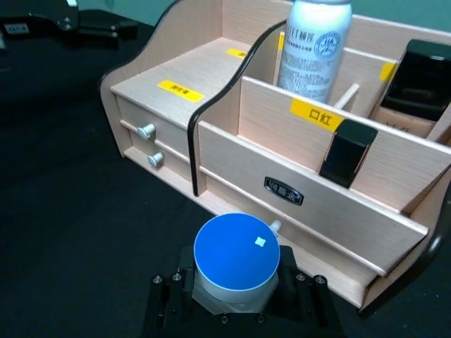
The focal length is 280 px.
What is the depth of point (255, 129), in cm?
25.3
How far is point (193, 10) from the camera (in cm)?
29.9
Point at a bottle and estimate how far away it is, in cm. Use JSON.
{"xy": [318, 24], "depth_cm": 18.0}
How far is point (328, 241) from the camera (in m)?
0.19
